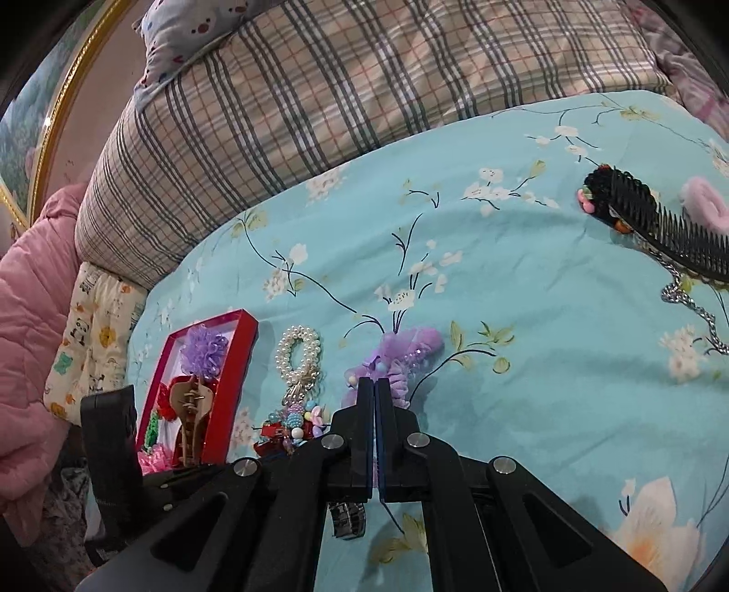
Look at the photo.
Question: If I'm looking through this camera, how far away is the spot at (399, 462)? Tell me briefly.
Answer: It's roughly 7.3 cm from the lens.

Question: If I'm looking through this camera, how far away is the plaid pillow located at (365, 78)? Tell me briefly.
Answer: It's roughly 28.6 cm from the lens.

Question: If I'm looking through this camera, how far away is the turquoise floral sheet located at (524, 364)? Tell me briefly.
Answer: It's roughly 14.0 cm from the lens.

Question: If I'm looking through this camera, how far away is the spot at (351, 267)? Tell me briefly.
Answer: It's roughly 27.0 cm from the lens.

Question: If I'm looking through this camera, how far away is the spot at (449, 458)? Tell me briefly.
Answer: It's roughly 7.0 cm from the lens.

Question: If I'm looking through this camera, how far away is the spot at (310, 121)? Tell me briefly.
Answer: It's roughly 32.7 cm from the lens.

